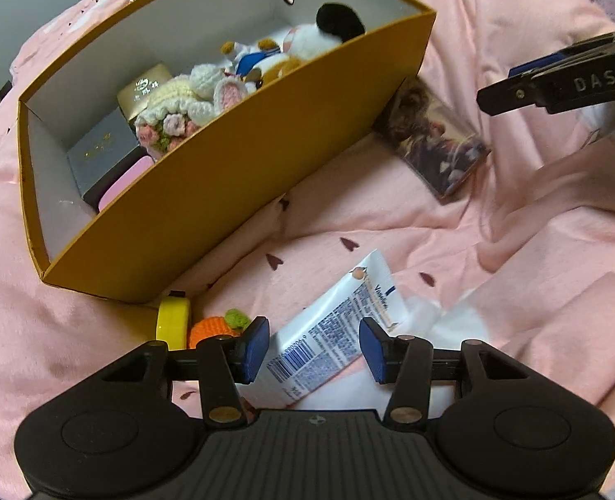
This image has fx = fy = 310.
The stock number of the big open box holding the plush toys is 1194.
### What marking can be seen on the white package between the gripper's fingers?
It has a printed barcode made of dark lines.

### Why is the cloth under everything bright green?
The cloth isn't green; it is pale pink.

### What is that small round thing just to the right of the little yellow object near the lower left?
An orange item with a green top

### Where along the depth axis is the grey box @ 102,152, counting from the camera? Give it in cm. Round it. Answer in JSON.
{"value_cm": 23}

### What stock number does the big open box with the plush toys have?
1194

